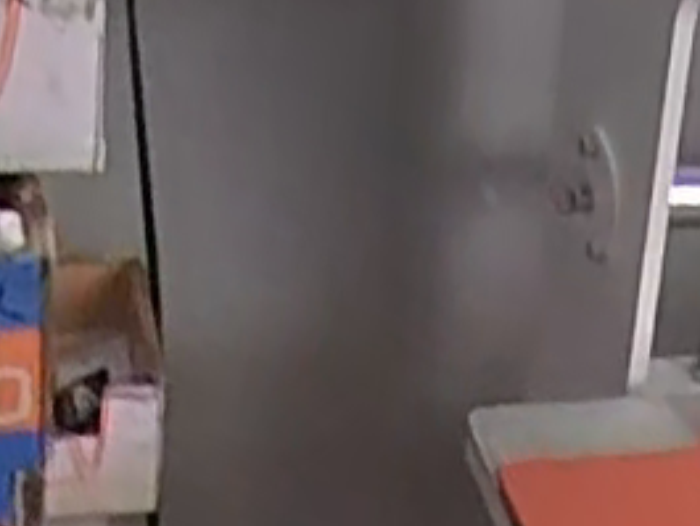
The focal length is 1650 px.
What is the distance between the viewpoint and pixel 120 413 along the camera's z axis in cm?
90.8

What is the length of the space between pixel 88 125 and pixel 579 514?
29.3 cm

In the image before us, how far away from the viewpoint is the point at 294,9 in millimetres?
1007

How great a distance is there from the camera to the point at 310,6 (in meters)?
1.01

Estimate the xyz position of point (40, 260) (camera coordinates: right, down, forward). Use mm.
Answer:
(-98, -1, 527)

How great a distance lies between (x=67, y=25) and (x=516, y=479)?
12.29 inches

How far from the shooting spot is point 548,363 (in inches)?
43.44

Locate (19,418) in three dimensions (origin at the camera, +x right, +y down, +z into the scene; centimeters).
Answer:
(-10.6, 5.0, 53.5)

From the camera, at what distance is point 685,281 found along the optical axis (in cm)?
99.8

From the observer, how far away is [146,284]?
1.01 m

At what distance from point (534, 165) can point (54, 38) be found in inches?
22.49

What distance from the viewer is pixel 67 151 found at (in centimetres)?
56.3

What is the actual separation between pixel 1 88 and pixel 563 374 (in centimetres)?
63.6

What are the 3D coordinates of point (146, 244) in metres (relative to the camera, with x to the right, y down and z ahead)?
(-0.127, -0.012, 1.033)

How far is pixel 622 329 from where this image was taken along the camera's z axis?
105.9 centimetres

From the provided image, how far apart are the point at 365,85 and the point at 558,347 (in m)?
0.22

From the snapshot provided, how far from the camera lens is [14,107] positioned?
54.6 centimetres
